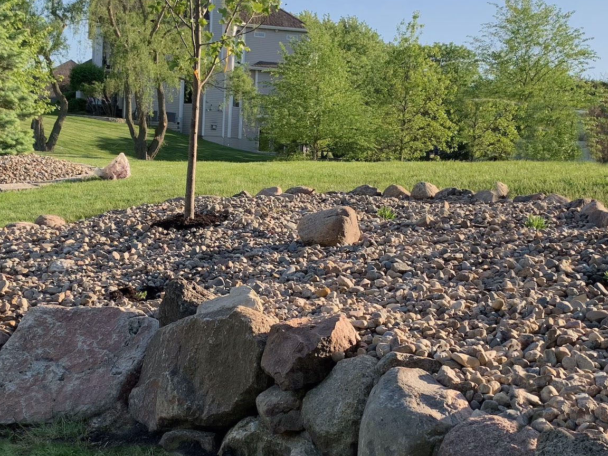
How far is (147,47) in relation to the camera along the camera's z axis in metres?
24.2

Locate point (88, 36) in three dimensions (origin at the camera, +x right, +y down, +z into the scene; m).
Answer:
(-6.83, -6.05, 25.32)

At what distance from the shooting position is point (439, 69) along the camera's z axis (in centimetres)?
2980

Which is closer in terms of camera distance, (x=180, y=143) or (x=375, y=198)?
(x=375, y=198)

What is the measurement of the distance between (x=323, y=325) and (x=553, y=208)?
329cm

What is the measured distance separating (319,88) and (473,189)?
17.7 m

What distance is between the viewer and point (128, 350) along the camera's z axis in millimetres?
3928

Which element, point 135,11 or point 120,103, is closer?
point 135,11

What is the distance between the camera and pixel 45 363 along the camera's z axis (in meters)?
3.91

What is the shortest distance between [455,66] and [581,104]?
5851 mm

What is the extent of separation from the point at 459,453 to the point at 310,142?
2380 centimetres

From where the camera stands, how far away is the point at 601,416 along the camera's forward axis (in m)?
2.55

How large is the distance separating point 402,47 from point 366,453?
25.8 metres

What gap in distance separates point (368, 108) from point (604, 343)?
80.0 feet

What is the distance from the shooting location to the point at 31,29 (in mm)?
21350

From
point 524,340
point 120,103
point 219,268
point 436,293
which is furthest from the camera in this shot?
point 120,103

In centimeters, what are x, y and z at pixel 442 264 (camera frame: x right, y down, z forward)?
(79, 22, 462)

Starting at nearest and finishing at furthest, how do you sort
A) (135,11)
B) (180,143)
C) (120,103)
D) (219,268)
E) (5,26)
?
(219,268) < (5,26) < (135,11) < (180,143) < (120,103)

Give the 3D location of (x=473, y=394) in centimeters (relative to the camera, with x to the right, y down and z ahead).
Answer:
(61, 60, 287)

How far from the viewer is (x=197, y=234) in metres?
6.04

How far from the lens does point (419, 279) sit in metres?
4.35

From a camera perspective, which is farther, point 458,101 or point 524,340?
point 458,101

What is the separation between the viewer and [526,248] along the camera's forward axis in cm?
471
